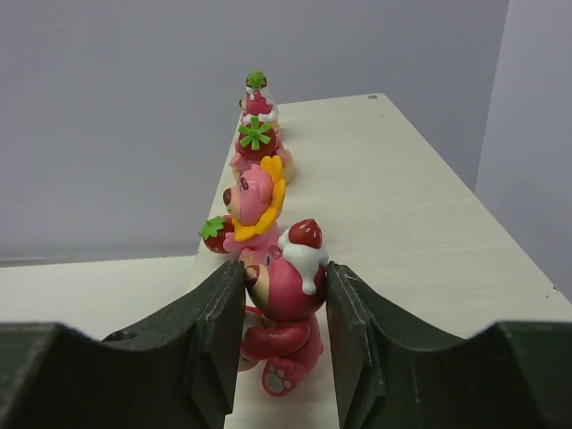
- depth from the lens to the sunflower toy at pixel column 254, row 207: 179mm
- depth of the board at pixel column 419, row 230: 218mm
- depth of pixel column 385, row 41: 570mm
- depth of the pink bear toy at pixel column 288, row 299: 124mm
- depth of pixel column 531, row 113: 505mm
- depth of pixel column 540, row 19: 467mm
